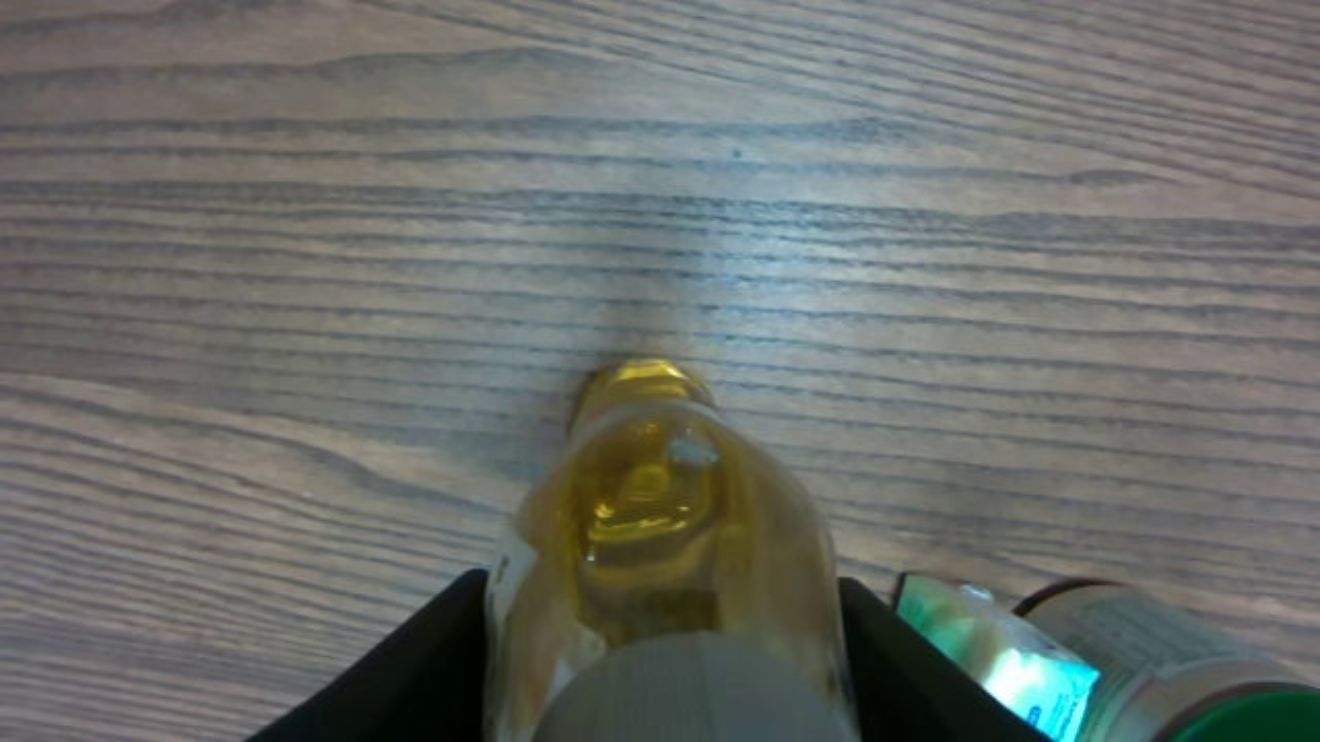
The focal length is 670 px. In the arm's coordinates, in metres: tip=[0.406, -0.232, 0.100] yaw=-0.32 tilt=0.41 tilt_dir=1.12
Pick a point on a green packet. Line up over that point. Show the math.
Green packet: pixel (1024, 668)
Where the gripper would land: (655, 609)
Gap right in the picture ≈ 0.088 m
Gap up in the picture ≈ -0.037 m
Picture right, in the arm's axes = (cos(yaw), sin(yaw)) = (cos(-0.32), sin(-0.32)) = (0.949, -0.315)
Picture up, in the arm's axes = (-sin(yaw), cos(yaw)) = (0.315, 0.949)
Move = gap right × picture right + gap up × picture up = 0.088 × (0.949, -0.315) + (-0.037) × (0.315, 0.949) = (0.072, -0.063) m
New position = tip + move = (0.406, -0.232) + (0.072, -0.063) = (0.478, -0.295) m
Length of the move = √(0.072² + (-0.063)²) = 0.096 m
Lined up before the move (within 0.02 m)? 0.096 ≥ 0.02, so no
